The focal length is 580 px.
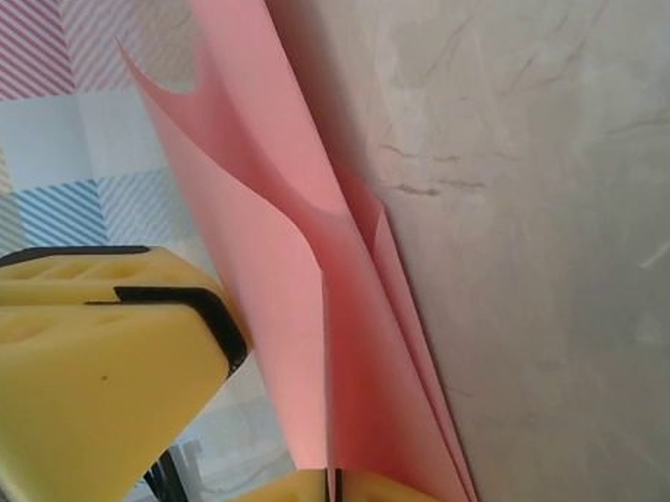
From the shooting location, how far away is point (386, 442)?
8.5cm

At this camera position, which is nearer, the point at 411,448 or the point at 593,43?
the point at 593,43

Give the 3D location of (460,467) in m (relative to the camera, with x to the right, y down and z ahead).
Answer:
(0.017, 0.029, 0.075)

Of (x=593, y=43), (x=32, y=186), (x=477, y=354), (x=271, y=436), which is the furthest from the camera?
(x=32, y=186)

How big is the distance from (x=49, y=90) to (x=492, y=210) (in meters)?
0.595

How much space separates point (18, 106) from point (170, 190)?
0.423m

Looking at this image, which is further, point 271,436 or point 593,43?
point 271,436

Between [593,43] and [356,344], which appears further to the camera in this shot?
[356,344]

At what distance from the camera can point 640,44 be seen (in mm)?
43

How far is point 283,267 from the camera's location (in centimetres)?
9.3

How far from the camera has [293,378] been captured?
102 millimetres

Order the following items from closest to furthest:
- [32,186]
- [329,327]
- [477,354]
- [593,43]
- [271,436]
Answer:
[593,43]
[477,354]
[329,327]
[271,436]
[32,186]

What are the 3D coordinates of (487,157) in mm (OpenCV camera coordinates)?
(16, -9, 60)

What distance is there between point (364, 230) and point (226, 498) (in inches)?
9.01

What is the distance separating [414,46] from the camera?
0.219 feet

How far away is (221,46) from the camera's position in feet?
0.318

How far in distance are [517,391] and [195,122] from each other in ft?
0.261

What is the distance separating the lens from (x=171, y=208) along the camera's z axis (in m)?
0.223

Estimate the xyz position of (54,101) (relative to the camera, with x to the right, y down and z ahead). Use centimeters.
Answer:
(-27.3, -14.5, 56.2)

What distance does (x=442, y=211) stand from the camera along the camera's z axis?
0.224 ft

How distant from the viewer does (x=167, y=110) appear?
0.386ft

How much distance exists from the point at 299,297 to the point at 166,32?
4.45 inches
